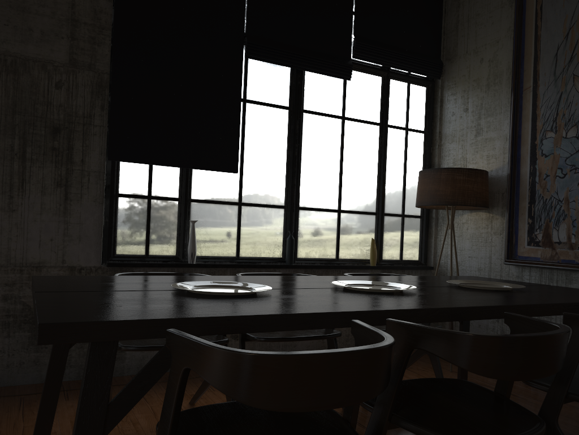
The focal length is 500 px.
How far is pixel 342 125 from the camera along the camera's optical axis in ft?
18.3

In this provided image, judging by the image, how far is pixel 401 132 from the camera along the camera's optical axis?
5.97 meters

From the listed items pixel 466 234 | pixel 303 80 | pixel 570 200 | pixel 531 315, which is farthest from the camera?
pixel 466 234

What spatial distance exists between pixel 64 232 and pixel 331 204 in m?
2.71

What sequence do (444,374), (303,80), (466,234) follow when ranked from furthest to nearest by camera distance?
(466,234), (303,80), (444,374)

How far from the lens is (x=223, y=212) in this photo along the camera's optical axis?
495cm

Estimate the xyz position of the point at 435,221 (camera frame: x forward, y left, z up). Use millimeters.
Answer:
(6109, -1775, 152)

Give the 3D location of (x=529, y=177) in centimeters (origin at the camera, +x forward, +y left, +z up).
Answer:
(495, -237, 55)

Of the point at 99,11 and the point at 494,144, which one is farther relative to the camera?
the point at 494,144

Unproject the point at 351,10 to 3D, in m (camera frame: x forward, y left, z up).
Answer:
(5.50, -0.69, 2.45)

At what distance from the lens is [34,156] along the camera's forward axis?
4072 millimetres

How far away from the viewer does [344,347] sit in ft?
18.1

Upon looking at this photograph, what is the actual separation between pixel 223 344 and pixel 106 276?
85cm

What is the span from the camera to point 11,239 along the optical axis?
401cm

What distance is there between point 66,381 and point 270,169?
107 inches

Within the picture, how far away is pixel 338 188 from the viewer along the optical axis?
18.3 ft

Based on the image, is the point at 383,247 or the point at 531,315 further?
the point at 383,247

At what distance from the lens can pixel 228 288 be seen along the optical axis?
2.79m

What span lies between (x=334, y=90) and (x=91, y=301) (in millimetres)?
4126

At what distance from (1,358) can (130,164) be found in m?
1.91

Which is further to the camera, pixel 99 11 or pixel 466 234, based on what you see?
pixel 466 234

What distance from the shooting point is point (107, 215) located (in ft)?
14.5

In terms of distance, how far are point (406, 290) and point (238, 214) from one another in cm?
233
